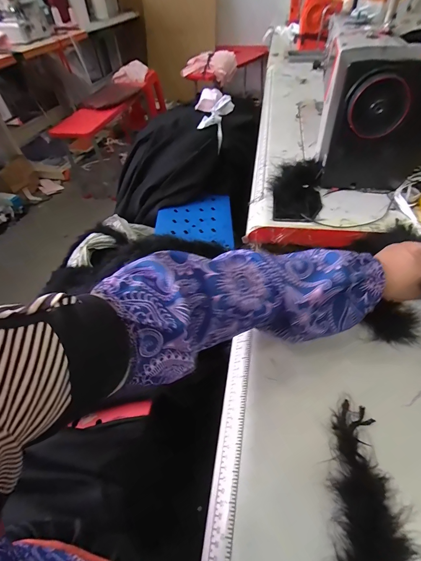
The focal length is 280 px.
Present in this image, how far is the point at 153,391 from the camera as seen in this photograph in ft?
2.033

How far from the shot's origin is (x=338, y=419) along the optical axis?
0.291 meters

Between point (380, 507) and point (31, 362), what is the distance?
309mm

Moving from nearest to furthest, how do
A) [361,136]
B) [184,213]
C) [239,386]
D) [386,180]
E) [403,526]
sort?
[403,526] < [239,386] < [361,136] < [386,180] < [184,213]

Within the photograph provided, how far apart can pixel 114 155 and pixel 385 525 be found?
2784 mm

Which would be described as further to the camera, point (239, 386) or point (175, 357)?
point (239, 386)

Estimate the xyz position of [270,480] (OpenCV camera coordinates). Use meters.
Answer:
(0.058, 0.191, 0.256)

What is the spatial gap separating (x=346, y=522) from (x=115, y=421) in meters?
0.494

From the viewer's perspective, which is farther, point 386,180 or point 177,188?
point 177,188

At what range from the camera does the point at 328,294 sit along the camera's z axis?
283mm

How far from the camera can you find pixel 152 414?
1.975 feet

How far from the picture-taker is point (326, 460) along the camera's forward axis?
0.879ft

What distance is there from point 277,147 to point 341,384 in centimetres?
61.9

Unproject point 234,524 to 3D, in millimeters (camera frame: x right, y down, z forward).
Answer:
(22, 222, 246)

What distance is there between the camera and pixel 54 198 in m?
2.122

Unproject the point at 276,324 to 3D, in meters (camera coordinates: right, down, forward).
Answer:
(0.084, 0.056, 0.350)

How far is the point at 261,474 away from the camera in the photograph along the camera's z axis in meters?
0.261

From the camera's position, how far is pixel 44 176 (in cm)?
226.9

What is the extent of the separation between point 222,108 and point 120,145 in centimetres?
169.7

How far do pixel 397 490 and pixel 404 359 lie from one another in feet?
0.482

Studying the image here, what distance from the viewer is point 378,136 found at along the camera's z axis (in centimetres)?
48.9

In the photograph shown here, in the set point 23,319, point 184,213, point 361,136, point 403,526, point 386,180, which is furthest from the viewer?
point 184,213

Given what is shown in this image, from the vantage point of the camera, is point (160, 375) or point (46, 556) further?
point (46, 556)
